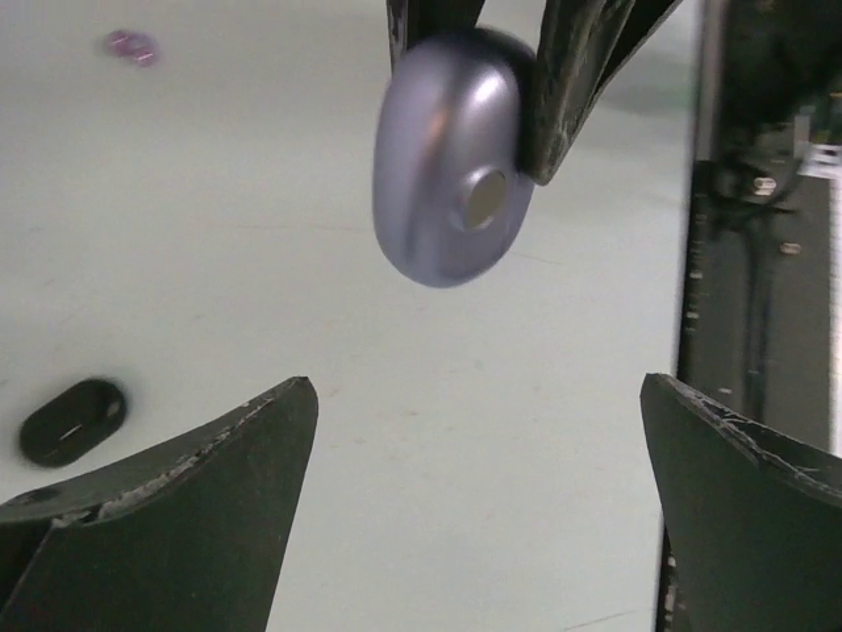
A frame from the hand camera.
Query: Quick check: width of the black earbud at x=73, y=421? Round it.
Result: 0.04 m
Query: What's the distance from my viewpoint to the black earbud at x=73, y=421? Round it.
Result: 0.35 m
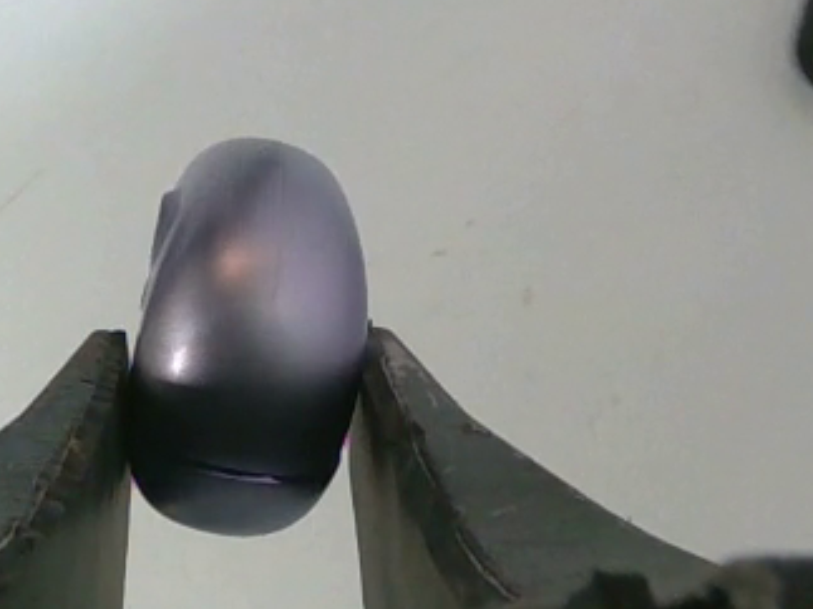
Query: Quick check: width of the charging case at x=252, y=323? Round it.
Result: 0.03 m
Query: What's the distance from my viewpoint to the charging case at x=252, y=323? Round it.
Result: 0.12 m
